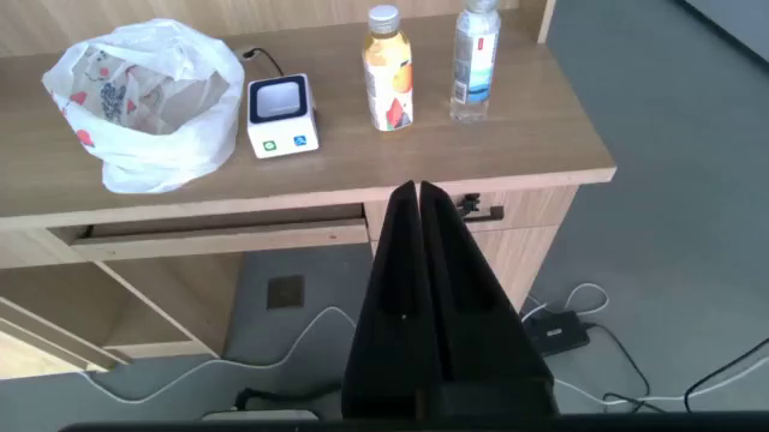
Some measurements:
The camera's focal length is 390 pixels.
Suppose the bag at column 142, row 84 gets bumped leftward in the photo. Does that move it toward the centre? No
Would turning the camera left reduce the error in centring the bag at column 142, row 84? Yes
